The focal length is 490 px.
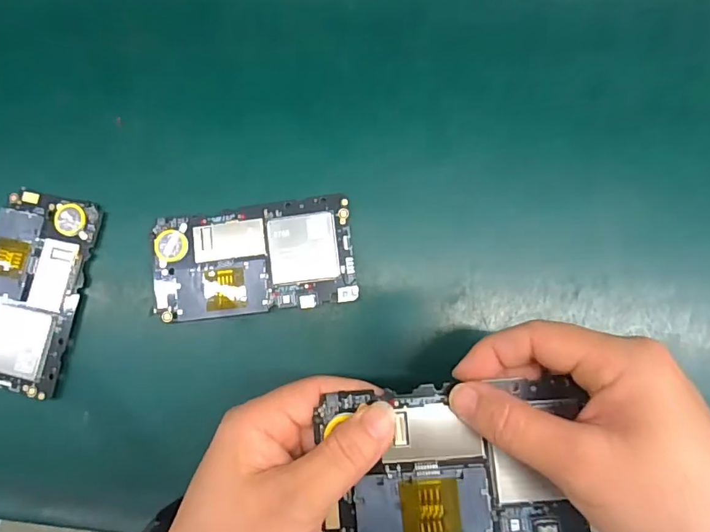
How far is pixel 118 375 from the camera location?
299 mm

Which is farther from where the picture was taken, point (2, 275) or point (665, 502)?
point (2, 275)

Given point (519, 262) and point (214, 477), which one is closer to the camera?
point (214, 477)

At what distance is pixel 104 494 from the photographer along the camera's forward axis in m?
0.285

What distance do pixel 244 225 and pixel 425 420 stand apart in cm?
16.0

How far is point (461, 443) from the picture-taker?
0.215 m

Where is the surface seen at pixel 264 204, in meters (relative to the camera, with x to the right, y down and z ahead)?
(-0.057, -0.039, 0.306)

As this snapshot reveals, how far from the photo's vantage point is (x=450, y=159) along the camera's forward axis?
0.314 m

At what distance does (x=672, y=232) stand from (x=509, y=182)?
99mm

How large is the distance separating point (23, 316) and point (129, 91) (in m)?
0.163

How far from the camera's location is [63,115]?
0.321 m

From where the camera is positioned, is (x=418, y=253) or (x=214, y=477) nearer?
(x=214, y=477)

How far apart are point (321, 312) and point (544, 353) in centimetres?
13.2

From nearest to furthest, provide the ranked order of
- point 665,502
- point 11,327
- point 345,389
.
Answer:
point 665,502 → point 345,389 → point 11,327

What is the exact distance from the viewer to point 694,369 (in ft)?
0.969

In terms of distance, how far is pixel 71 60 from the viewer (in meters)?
0.327

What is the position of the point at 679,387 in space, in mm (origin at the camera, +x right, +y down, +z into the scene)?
(115, 43, 183)

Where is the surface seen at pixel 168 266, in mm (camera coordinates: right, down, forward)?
(-118, 1, 301)

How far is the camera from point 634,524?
0.562 feet

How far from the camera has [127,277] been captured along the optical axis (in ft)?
1.002

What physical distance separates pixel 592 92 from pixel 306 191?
0.611 ft

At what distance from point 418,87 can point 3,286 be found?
0.295 metres

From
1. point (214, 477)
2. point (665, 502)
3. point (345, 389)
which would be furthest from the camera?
point (345, 389)
